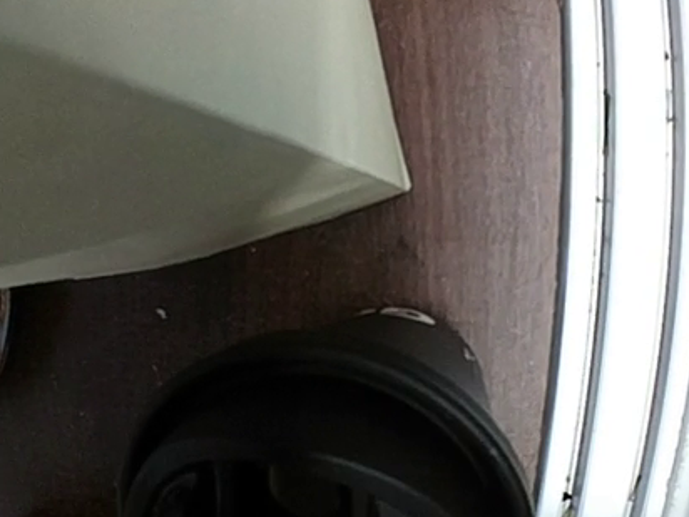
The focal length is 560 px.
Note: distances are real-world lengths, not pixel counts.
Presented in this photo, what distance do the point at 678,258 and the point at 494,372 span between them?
0.085 meters

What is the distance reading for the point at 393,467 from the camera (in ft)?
0.283

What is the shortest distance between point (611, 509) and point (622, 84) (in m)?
0.172

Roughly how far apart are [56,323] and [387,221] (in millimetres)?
153

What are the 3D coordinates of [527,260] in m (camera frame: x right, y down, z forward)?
(0.067, 0.001, 0.199)

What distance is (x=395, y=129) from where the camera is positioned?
198 mm

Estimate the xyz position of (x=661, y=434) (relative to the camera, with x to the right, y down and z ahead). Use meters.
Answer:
(0.128, 0.071, 0.196)

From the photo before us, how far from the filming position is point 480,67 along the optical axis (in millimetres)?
195

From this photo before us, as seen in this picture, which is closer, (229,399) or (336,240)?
(229,399)

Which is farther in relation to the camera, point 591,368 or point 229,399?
point 591,368

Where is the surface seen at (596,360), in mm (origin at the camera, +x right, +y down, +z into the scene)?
(96, 39, 198)

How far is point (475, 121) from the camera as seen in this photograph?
19.7 cm

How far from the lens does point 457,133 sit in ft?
0.651

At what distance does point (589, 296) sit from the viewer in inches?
7.74

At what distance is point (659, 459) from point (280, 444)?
185 millimetres

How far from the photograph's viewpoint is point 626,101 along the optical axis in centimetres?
18.8

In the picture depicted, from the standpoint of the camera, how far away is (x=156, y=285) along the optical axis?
220 mm

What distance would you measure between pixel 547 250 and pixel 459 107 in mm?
61

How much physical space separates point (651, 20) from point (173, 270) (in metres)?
0.214

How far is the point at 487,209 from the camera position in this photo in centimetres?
20.0

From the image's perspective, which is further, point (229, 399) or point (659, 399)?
point (659, 399)
